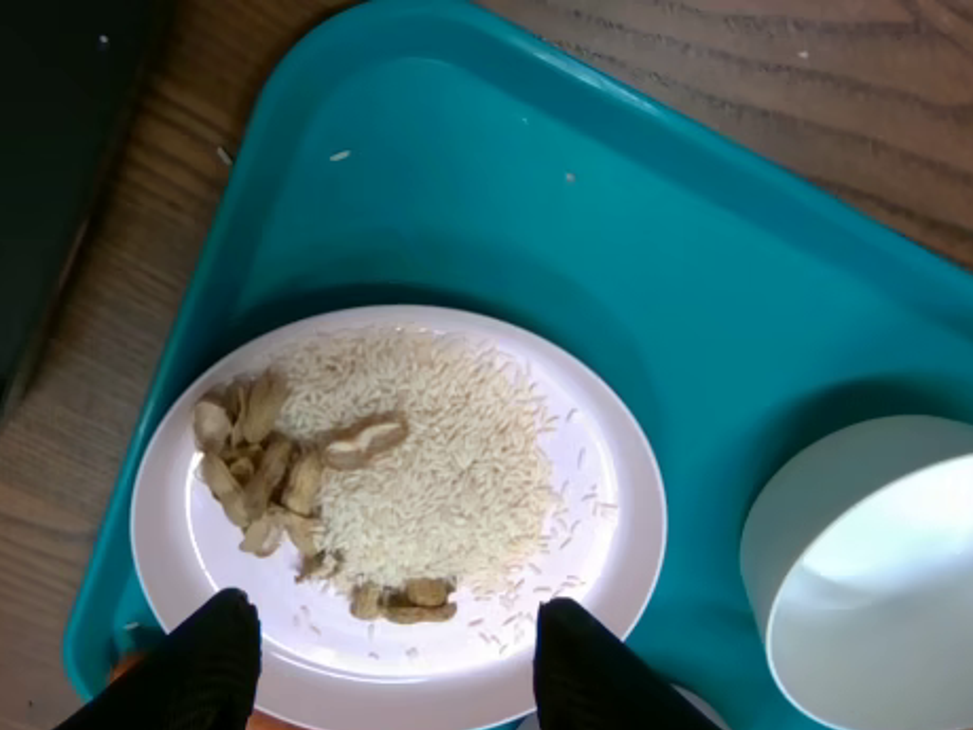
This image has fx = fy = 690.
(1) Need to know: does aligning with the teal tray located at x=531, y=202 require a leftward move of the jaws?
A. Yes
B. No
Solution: B
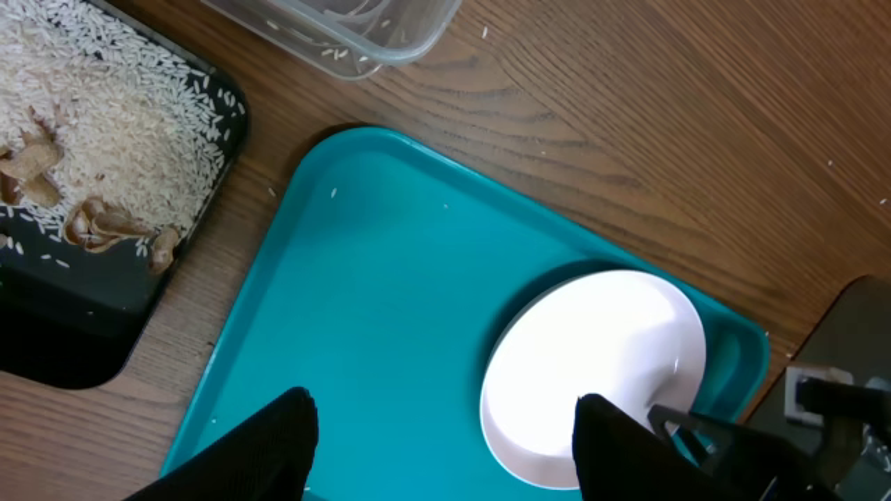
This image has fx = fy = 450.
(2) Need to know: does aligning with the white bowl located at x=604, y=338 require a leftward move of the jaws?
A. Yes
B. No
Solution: B
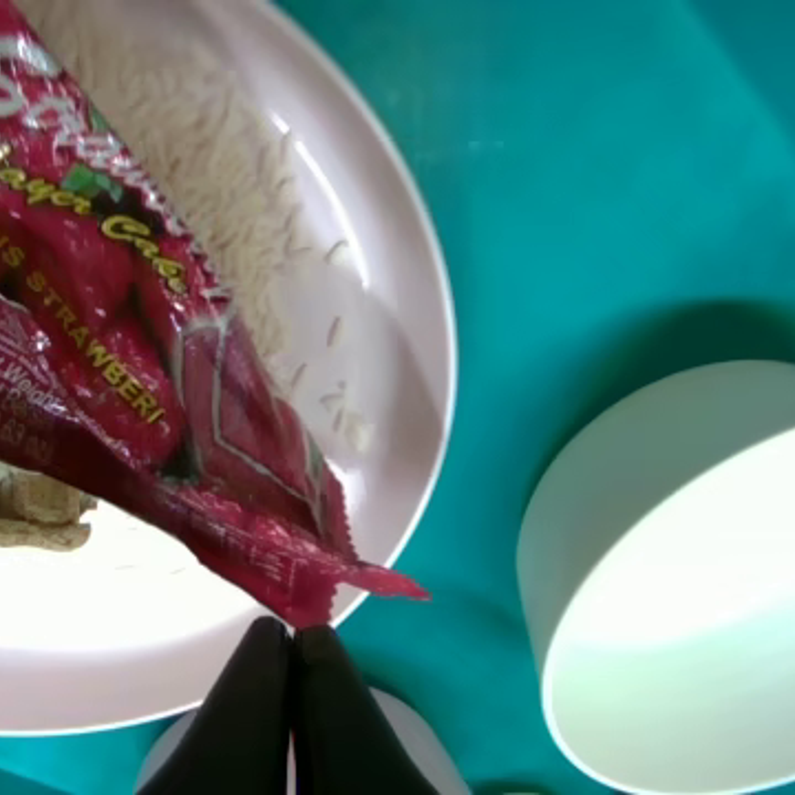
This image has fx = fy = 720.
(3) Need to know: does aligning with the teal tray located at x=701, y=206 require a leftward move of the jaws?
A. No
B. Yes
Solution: A
